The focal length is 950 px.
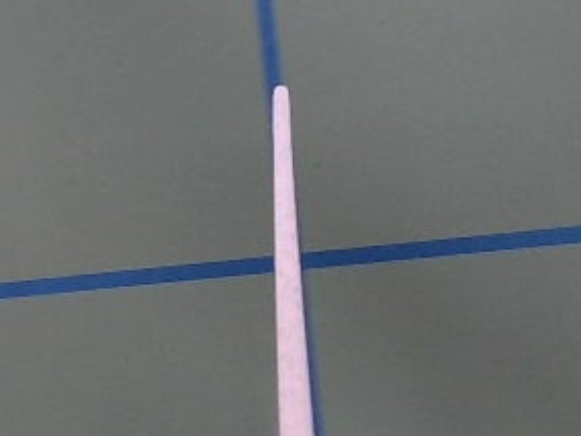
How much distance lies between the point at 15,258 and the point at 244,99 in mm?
176

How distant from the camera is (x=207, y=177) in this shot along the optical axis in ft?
1.89

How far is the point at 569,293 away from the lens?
567mm

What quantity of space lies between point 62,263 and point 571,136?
317 millimetres

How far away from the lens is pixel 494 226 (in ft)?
1.86

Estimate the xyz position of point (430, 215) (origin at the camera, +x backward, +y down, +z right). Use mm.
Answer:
(-569, -2, 83)

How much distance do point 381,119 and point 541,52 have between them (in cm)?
10.0

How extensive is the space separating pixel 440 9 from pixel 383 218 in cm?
12.9

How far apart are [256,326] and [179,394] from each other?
0.06m

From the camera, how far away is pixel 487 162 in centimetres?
56.5

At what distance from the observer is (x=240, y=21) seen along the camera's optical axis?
569 mm

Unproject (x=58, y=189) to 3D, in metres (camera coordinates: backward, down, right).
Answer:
(-0.585, -0.018, -0.145)

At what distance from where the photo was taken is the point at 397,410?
57.9cm

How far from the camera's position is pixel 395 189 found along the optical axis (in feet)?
1.87

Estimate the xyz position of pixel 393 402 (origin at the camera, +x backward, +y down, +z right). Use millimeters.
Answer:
(-579, 109, 61)

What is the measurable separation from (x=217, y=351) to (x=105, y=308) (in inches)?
2.95

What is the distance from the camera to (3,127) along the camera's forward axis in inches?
23.02

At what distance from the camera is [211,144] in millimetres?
575
